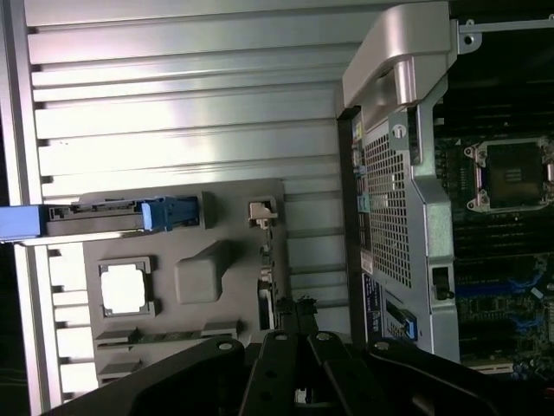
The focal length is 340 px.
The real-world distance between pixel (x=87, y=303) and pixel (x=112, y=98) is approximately 8.9 in.
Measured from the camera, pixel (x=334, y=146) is 14.5 in away.
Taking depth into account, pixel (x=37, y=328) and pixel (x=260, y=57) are 15.2 in apart.
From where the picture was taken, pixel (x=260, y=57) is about 14.4 in away.
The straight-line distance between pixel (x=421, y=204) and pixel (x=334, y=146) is 7.0 in.
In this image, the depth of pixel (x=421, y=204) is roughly 8.1 in.
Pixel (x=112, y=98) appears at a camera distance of 14.5 in.
